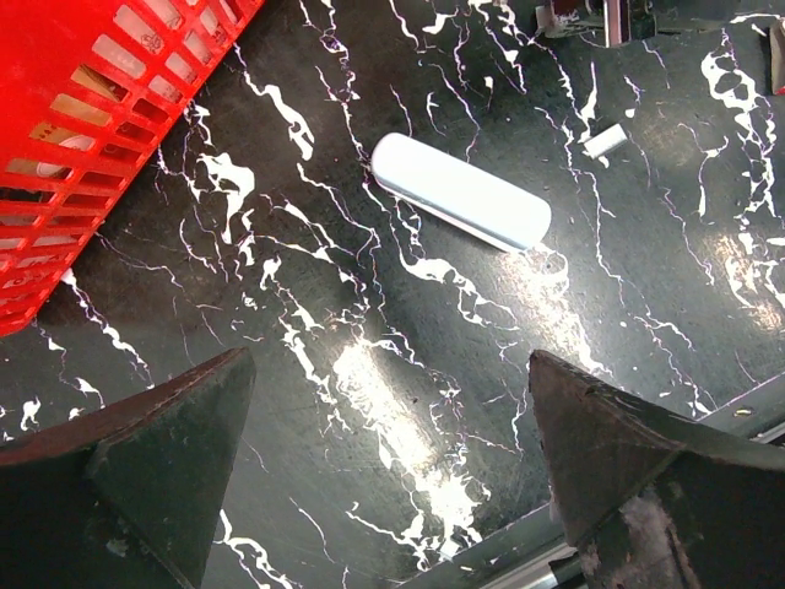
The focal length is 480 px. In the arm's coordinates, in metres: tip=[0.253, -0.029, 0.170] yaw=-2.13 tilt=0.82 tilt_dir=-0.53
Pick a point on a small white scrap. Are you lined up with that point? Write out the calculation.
Small white scrap: pixel (611, 138)
Spot straight below the gripper: (396, 318)
Gap right in the image ≈ 0.133 m
Gap up in the image ≈ 0.117 m
Image right, in the arm's axes = (cos(yaw), sin(yaw)) = (cos(-2.13), sin(-2.13)) = (-0.531, -0.848)
Image up, in the arm's axes = (-sin(yaw), cos(yaw)) = (0.848, -0.531)
Move = gap right × image right + gap up × image up = 0.133 × (-0.531, -0.848) + 0.117 × (0.848, -0.531) = (0.029, -0.175) m
Target = tip + move = (0.253, -0.029) + (0.029, -0.175) = (0.282, -0.204) m
Distance to move = √(0.029² + (-0.175)²) = 0.177 m
Lined up (within 0.02 m)? 0.177 ≥ 0.02, so no
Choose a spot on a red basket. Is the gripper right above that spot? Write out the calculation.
Red basket: pixel (102, 74)
Spot straight below the gripper: (396, 318)
Gap right in the image ≈ -0.130 m
Gap up in the image ≈ 0.113 m
Image right, in the arm's axes = (cos(yaw), sin(yaw)) = (cos(-2.13), sin(-2.13)) = (-0.531, -0.848)
Image up, in the arm's axes = (-sin(yaw), cos(yaw)) = (0.848, -0.531)
Move = gap right × image right + gap up × image up = -0.130 × (-0.531, -0.848) + 0.113 × (0.848, -0.531) = (0.165, 0.050) m
Target = tip + move = (0.253, -0.029) + (0.165, 0.050) = (0.418, 0.021) m
Distance to move = √(0.165² + 0.050²) = 0.172 m
Lined up (within 0.02 m)? 0.172 ≥ 0.02, so no
